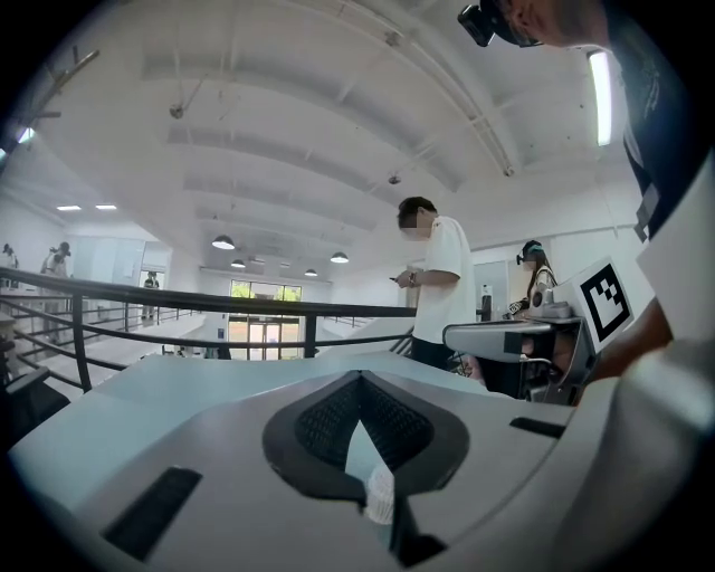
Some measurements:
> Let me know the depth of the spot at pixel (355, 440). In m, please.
about 0.28 m
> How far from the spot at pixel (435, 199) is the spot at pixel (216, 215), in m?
about 5.88 m
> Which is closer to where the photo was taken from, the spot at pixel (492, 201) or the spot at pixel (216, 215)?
the spot at pixel (492, 201)
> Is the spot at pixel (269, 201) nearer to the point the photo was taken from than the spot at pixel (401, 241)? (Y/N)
Y
